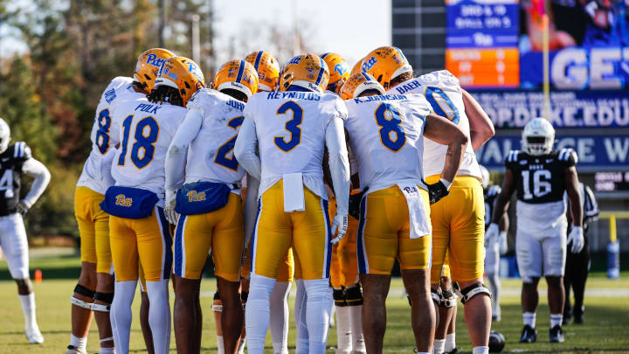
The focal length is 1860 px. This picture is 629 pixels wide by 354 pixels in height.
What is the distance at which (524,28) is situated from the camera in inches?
1874

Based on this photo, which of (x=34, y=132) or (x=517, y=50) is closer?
(x=517, y=50)

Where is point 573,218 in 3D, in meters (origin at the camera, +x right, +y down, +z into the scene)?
(2.48, 0.39, 17.81)

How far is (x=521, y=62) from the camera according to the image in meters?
47.4

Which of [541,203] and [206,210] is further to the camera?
[541,203]

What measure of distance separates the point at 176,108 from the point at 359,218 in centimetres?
156

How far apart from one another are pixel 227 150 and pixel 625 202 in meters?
47.1

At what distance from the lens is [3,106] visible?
7731 cm

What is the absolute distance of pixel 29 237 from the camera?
71625mm

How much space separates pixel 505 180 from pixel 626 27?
101 feet

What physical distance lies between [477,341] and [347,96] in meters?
2.01

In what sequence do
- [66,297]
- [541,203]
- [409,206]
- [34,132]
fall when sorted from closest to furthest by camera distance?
1. [409,206]
2. [541,203]
3. [66,297]
4. [34,132]

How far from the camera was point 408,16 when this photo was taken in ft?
162

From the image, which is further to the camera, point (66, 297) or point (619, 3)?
point (619, 3)

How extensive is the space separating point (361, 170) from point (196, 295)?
138 centimetres

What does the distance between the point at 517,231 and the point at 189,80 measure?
20.6ft

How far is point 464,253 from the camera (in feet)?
41.7

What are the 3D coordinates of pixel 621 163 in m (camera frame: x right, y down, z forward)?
(8.31, -0.35, 50.31)

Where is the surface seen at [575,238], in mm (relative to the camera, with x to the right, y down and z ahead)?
(2469, 579, 17609)

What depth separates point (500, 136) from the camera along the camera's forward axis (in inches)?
1949

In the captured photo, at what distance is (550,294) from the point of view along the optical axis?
699 inches

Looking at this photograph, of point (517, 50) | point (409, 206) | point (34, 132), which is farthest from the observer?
point (34, 132)

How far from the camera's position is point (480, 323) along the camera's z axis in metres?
12.6
